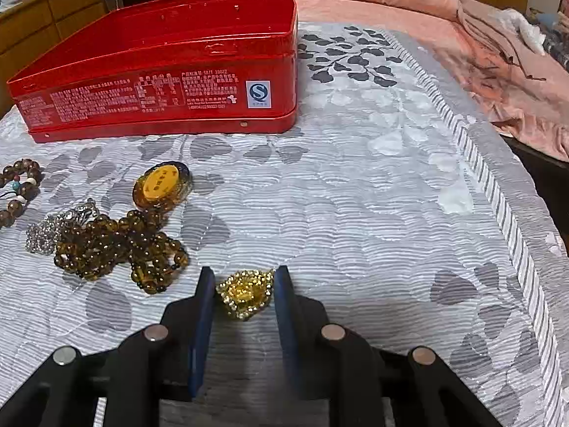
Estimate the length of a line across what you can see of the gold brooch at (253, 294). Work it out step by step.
Real size ≈ 1.9 cm
Endpoints: (237, 271), (263, 308)
Size in the image = √((263 - 237)² + (308 - 271)²) = 45 px
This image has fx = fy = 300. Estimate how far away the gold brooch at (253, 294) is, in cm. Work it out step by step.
Depth = focal length × real size / size in the image = 300 × 1.9 / 45 = 12.7 cm
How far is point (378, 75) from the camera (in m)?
0.251
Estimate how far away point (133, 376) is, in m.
0.057
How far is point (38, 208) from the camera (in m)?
0.174
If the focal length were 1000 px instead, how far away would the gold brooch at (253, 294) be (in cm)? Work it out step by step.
Depth = focal length × real size / size in the image = 1000 × 1.9 / 45 = 42.2 cm
